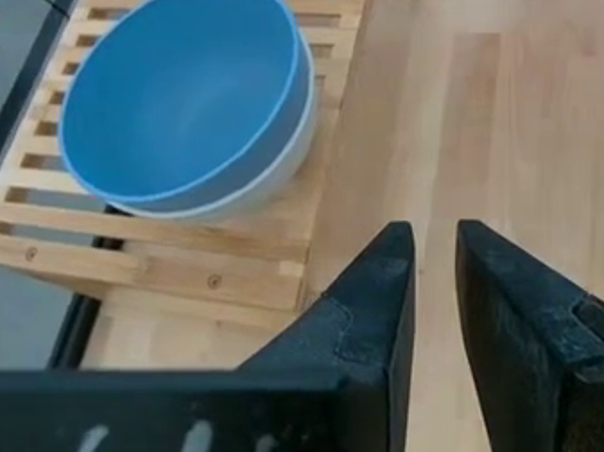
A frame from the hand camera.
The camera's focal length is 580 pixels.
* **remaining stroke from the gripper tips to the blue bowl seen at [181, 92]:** 27.6 centimeters
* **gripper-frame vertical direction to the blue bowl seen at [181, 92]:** down
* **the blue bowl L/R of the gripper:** left
